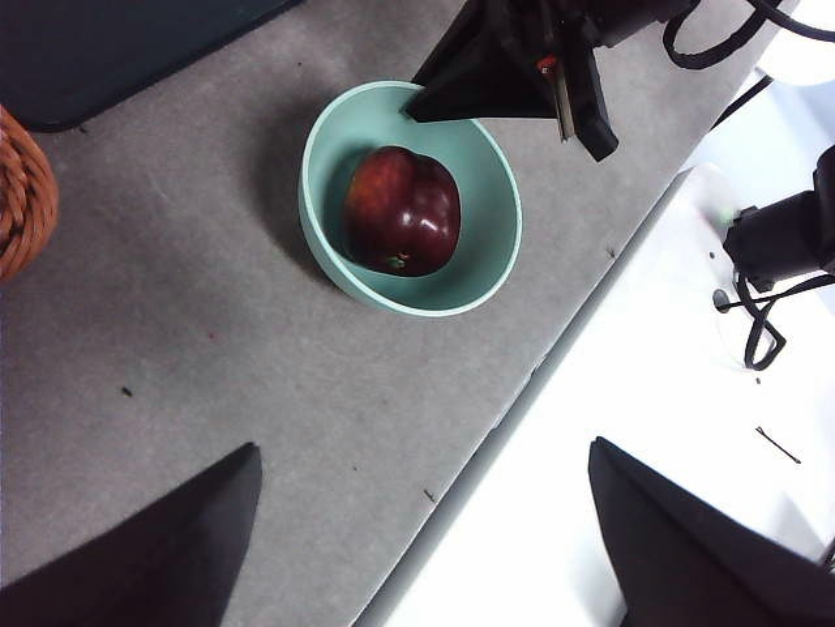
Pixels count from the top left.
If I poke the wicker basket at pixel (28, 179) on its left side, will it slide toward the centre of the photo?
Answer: Yes.
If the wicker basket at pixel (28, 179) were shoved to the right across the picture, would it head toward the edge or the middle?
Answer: The middle.
